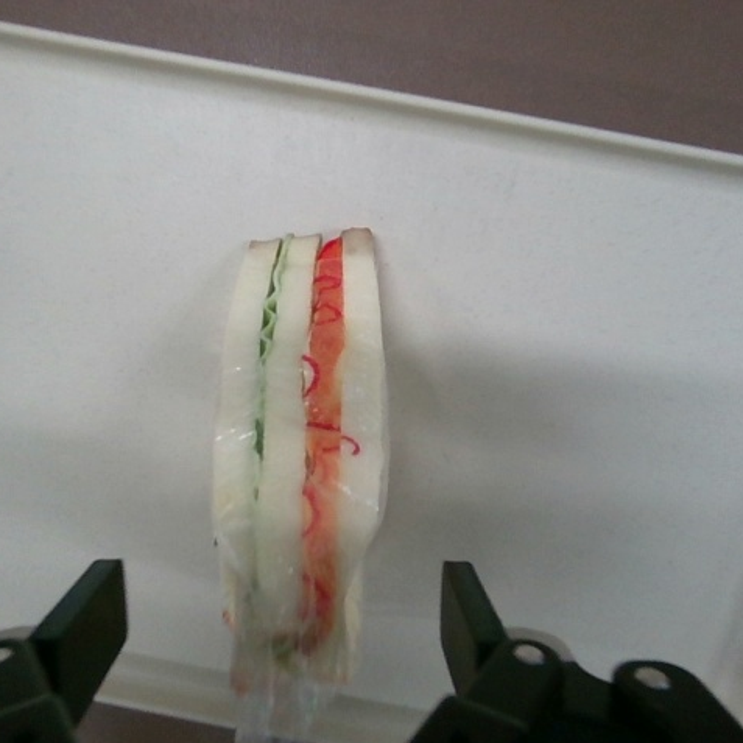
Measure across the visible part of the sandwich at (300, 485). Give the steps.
True size ≈ 4.8 cm
Edges: (213, 483), (387, 488)
Size in pixels = √((387 − 213)² + (488 − 483)²) = 174 px
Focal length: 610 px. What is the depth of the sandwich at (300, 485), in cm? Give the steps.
Distance from the camera = focal length × true size ÷ size in pixels = 610 × 4.8 ÷ 174 = 16.8 cm
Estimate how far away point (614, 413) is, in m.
0.230
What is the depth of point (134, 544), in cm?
25.7
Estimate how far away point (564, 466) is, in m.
0.236
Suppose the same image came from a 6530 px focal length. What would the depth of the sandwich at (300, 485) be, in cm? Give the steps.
Distance from the camera = focal length × true size ÷ size in pixels = 6530 × 4.8 ÷ 174 = 180.1 cm
